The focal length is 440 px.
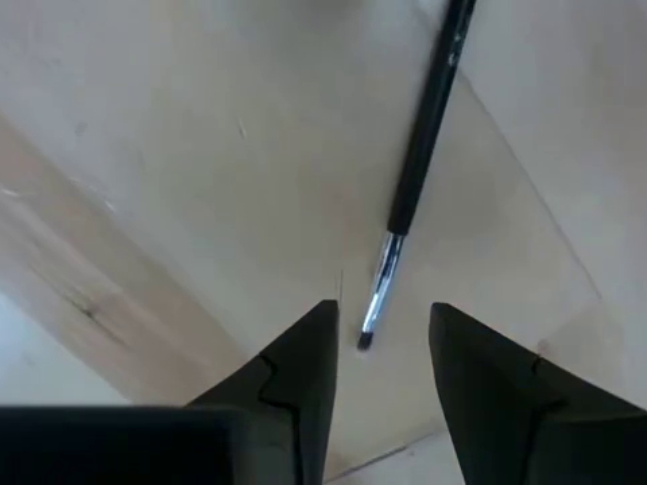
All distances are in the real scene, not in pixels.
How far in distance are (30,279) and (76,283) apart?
12 mm

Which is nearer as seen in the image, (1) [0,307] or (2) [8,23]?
(2) [8,23]

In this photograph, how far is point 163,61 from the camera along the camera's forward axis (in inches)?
4.12

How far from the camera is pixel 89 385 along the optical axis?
13.3cm

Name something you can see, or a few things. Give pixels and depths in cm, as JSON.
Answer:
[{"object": "wooden table", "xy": [115, 160], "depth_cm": 11.2}]

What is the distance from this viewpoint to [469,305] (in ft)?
0.42

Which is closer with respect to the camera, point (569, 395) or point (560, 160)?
point (569, 395)

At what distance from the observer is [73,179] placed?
11.3 cm

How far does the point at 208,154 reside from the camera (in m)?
0.11

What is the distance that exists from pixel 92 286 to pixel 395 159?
0.09 meters

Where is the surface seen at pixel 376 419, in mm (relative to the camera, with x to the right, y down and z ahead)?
(17, 57, 140)

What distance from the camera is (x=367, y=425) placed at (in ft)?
0.46

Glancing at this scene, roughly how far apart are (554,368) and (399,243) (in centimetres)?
5.7

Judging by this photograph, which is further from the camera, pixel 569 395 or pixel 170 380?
pixel 170 380

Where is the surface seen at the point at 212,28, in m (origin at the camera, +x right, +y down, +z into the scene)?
(-0.026, -0.050, 0.103)

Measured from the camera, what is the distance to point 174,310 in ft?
0.41

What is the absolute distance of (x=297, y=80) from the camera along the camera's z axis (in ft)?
0.35
